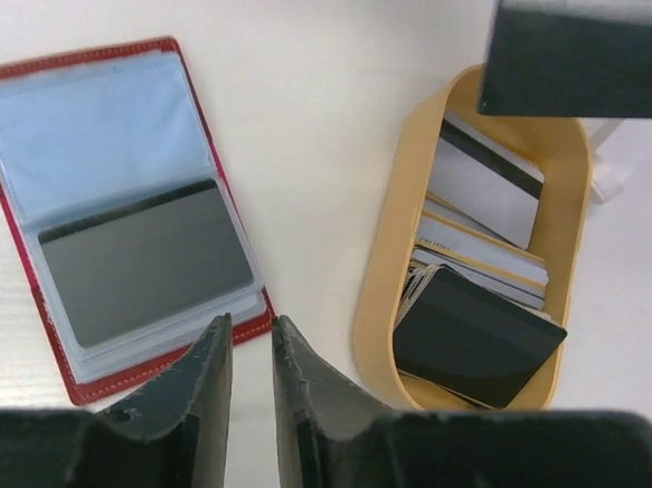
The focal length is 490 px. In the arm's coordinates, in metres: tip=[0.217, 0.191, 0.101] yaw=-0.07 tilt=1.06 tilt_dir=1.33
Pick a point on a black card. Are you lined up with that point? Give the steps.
Black card: at (471, 336)
Going straight down, the gripper lands at: (197, 330)
Offset right in the picture ~ 0.127 m
Offset up in the picture ~ -0.003 m
Picture right, in the arm's axes = (cos(yaw), sin(yaw)) = (cos(-0.07), sin(-0.07)) = (0.998, -0.070)
Picture up, in the arm's axes = (-sin(yaw), cos(yaw)) = (0.070, 0.998)
Move = offset right * picture right + offset up * picture up = 0.127 * (0.998, -0.070) + (-0.003) * (0.070, 0.998) = (0.127, -0.012) m
Goal = tip + move = (0.217, 0.191) + (0.127, -0.012) = (0.344, 0.179) m
Distance to move = sqrt(0.127**2 + (-0.012)**2) = 0.128 m
Lined up (within 0.02 m)? 0.128 >= 0.02, so no
